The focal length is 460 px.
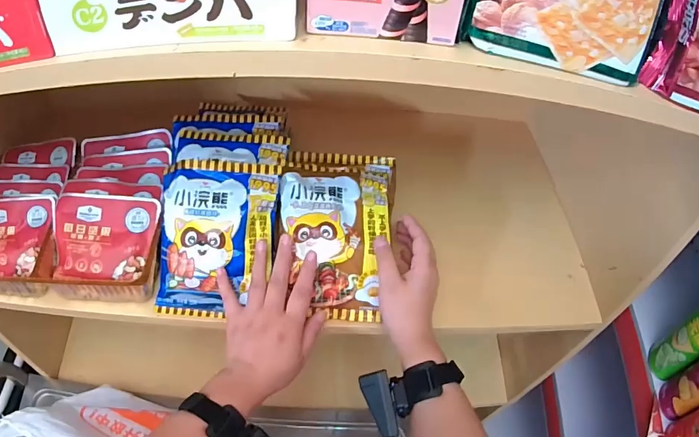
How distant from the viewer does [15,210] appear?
1.480 ft

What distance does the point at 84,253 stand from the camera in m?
0.45

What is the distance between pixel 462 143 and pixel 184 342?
1.805 feet

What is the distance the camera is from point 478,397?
0.77m

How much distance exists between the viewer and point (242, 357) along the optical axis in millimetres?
416

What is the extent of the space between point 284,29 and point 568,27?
16.6cm

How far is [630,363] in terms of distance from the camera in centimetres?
63.8

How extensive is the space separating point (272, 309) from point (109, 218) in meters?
0.22

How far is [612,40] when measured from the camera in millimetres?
234

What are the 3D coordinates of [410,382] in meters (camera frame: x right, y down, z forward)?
(0.062, 0.155, 0.416)

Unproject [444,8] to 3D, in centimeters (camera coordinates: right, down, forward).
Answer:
(5.6, -11.5, 23.0)

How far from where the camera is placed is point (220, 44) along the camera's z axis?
23.4 cm

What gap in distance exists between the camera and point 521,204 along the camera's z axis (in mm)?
625

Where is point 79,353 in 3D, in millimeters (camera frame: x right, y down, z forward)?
(-483, 245, 696)

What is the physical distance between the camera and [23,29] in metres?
0.20

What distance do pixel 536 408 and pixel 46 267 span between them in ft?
3.28
